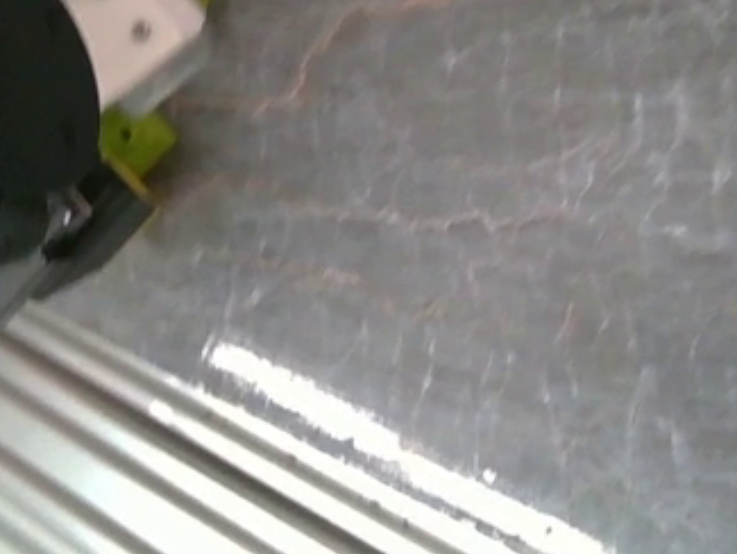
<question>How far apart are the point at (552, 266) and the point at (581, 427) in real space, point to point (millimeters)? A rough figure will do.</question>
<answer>55 mm</answer>
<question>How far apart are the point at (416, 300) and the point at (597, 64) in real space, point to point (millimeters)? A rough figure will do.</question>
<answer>105 mm</answer>
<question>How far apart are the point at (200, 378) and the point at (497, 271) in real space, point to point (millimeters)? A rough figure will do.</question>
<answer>133 mm</answer>
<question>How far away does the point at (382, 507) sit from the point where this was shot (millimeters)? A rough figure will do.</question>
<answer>338 mm</answer>
